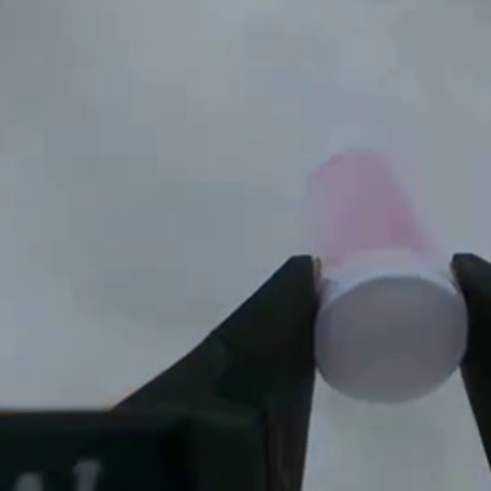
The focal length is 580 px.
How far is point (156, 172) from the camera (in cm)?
16.9
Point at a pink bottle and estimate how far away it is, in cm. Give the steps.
Position in the image: (391, 316)
Edge pixels: (320, 276), (449, 272)
Apparent span = √((449 − 320)² + (276 − 272)²) = 129 px
Real span ≈ 2.1 cm
Depth = focal length × real span ÷ apparent span = 580 × 2.1 ÷ 129 = 9.4 cm
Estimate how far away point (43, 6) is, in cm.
15.8
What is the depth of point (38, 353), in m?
0.180
